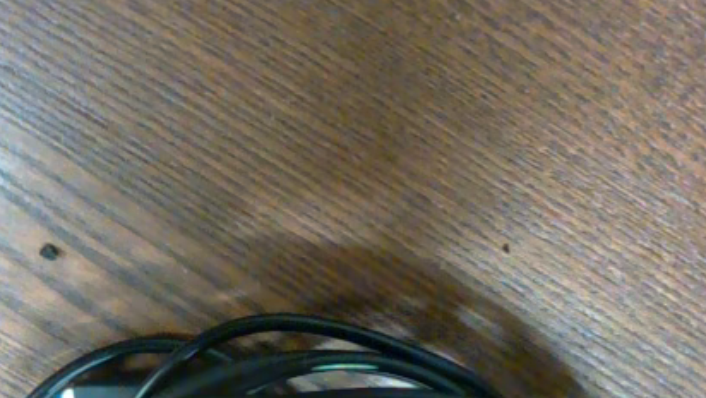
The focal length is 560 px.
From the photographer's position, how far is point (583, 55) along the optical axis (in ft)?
0.354

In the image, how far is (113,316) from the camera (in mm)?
120

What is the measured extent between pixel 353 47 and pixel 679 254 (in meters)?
0.077

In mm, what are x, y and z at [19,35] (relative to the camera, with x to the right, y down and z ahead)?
(-67, -33, 111)

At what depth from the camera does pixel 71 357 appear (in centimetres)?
12.2

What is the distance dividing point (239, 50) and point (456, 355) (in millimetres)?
77

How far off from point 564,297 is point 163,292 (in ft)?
0.279

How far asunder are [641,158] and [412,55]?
4.9 centimetres

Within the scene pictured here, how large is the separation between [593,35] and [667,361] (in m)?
0.069

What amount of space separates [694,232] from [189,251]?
0.103 m

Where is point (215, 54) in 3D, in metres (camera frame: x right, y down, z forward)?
(-0.027, -0.028, 0.111)

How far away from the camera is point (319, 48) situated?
0.359 ft

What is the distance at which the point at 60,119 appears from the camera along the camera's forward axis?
0.114 metres

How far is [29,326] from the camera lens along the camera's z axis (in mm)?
122

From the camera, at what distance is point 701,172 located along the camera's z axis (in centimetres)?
11.0

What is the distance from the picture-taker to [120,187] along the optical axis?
0.379 ft

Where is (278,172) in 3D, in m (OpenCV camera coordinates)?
(-0.015, -0.005, 0.114)

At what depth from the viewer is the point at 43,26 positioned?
11.1 cm
